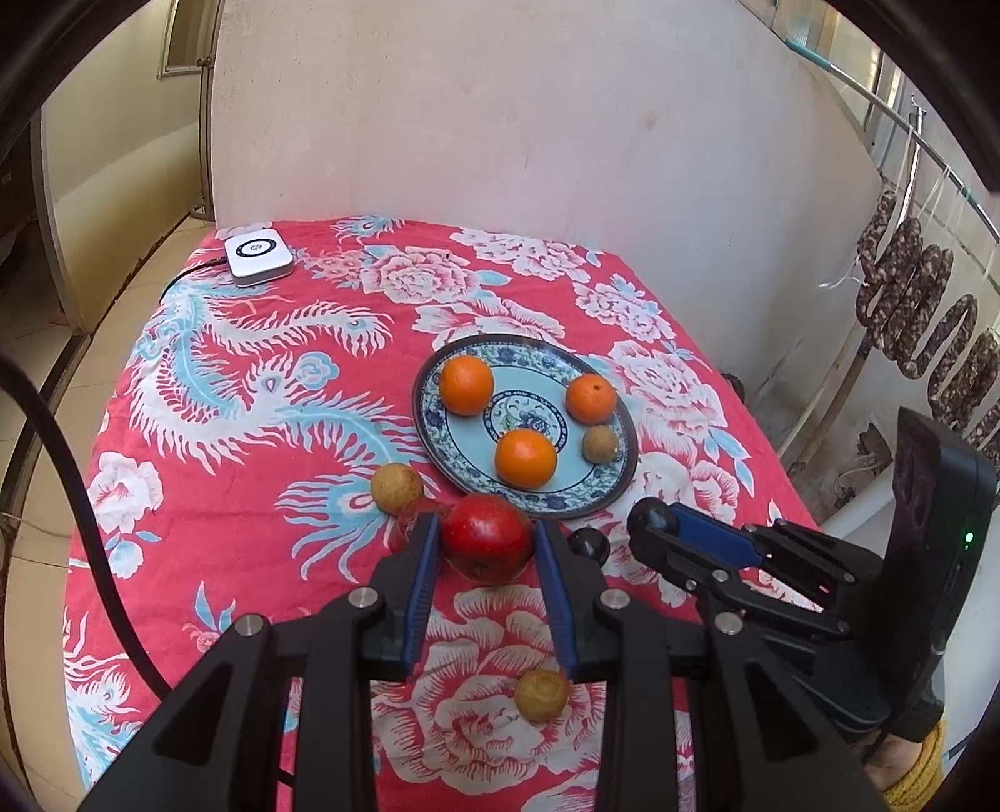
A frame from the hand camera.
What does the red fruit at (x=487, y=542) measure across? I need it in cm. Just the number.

2.9

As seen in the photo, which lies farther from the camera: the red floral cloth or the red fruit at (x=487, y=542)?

red floral cloth

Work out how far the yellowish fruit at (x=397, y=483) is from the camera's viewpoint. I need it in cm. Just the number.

17.6

